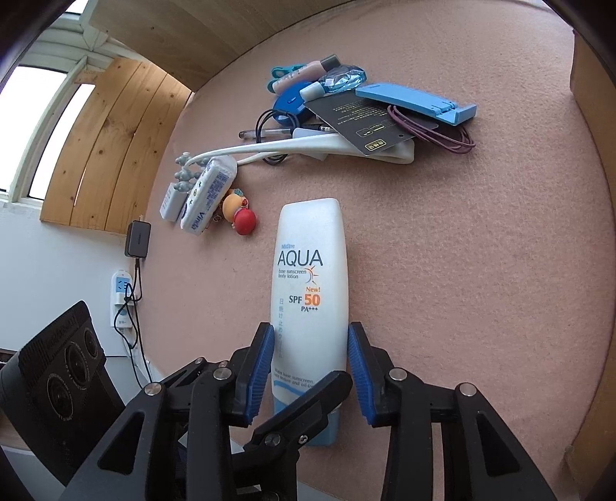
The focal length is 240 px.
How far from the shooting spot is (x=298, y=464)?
140mm

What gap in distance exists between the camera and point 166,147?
413 mm

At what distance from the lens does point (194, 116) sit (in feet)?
1.144

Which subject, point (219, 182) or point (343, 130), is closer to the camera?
point (343, 130)

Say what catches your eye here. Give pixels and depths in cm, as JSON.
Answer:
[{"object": "tube", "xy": [311, 239], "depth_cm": 11.0}]

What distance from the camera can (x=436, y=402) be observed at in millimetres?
62

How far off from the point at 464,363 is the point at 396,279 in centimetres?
6.1

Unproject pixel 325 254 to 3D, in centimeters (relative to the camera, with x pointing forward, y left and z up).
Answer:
(10.7, -0.7, 0.6)

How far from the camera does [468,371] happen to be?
0.093 metres

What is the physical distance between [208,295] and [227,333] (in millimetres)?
48

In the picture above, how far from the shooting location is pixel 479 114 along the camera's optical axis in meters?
0.097

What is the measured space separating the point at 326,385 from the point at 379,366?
2.6 cm

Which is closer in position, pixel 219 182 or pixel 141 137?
pixel 219 182

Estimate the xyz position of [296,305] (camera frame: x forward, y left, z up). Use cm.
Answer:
(11.0, 0.6, -1.8)

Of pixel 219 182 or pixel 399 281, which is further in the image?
pixel 219 182

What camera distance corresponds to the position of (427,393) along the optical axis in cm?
6.6

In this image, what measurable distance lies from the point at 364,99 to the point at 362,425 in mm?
217

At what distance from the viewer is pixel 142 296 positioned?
362 mm
